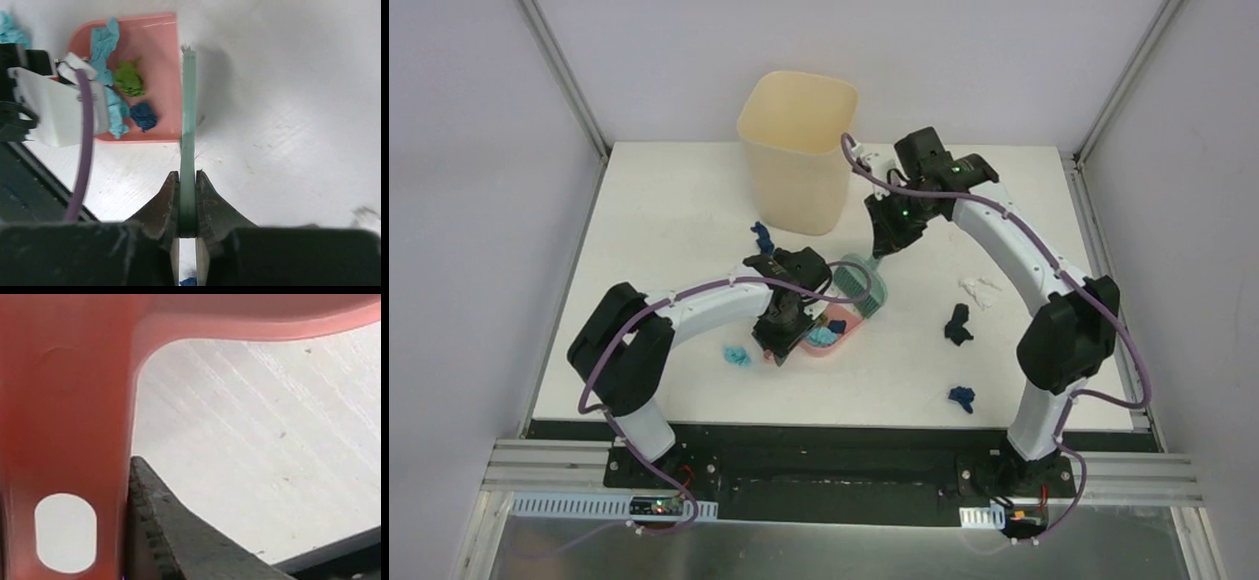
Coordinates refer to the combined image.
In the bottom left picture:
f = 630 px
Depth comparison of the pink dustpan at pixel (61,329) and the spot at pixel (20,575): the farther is the spot at pixel (20,575).
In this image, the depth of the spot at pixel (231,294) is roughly 0.107 meters.
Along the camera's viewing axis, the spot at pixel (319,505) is 0.212 meters out.
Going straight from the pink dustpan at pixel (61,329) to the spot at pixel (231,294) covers 0.029 meters.
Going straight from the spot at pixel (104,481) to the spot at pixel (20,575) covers 0.028 meters.
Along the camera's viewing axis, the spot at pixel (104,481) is 0.115 meters out.
